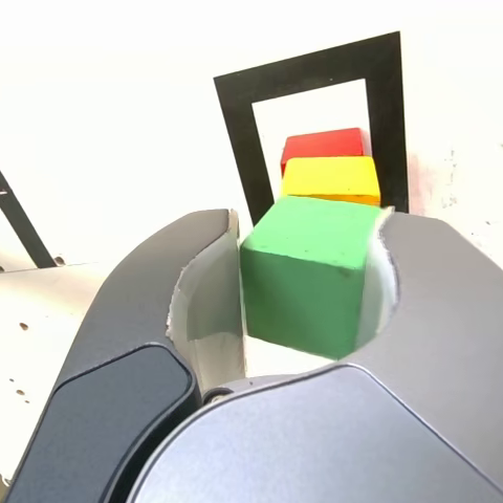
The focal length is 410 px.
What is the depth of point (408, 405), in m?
0.06
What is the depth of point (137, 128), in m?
0.25
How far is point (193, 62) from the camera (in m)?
0.23
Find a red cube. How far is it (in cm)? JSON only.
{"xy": [345, 141], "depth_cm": 21.2}
